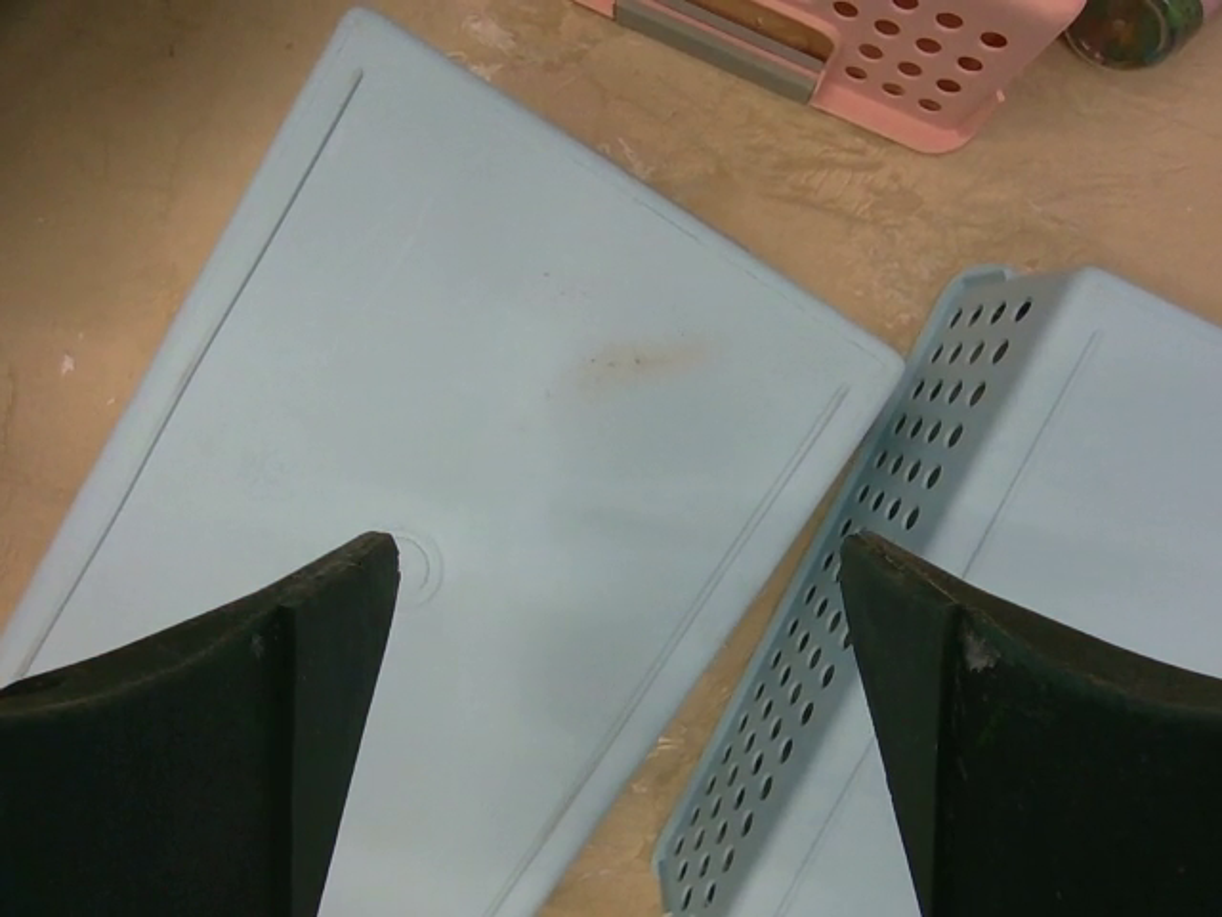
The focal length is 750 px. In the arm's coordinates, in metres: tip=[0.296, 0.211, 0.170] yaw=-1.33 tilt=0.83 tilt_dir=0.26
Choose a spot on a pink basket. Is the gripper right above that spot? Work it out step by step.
Pink basket: pixel (913, 71)
Where the gripper would land: (626, 507)
Offset right in the image ≈ 0.098 m
Offset up in the image ≈ 0.145 m
Image right, in the arm's axes = (cos(yaw), sin(yaw)) = (cos(-1.33), sin(-1.33)) = (0.238, -0.971)
Image up, in the arm's axes = (-sin(yaw), cos(yaw)) = (0.971, 0.238)
Move = offset right × image right + offset up × image up = 0.098 × (0.238, -0.971) + 0.145 × (0.971, 0.238) = (0.164, -0.061) m
Goal = tip + move = (0.296, 0.211) + (0.164, -0.061) = (0.460, 0.150) m
Length of the move = √(0.164² + (-0.061)²) = 0.175 m
Lined up (within 0.02 m)? 0.175 ≥ 0.02, so no
